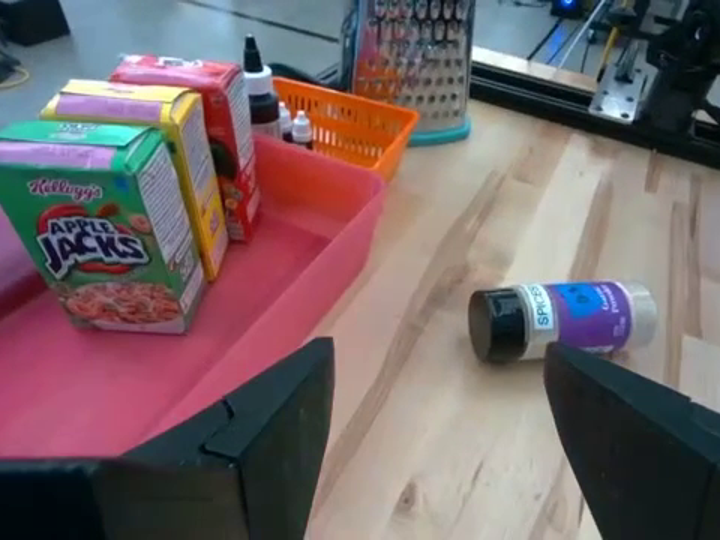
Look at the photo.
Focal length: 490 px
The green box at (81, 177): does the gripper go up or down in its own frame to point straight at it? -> up
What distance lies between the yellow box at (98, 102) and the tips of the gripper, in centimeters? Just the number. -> 25.0
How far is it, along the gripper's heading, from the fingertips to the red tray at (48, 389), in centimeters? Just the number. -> 13.7
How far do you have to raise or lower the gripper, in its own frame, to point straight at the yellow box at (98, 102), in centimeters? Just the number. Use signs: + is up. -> 5.4
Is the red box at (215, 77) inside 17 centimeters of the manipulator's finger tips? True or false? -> False.
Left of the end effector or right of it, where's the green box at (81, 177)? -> left
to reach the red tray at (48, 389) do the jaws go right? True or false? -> False.
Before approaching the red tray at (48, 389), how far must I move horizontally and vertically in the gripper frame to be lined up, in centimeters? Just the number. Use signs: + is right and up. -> (-20.9, -9.9)
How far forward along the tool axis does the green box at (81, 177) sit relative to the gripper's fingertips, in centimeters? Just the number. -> 13.2
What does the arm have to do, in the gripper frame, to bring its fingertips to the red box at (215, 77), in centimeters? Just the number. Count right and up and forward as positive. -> (-12.3, 6.8, 22.5)
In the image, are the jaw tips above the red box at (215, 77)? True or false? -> False.
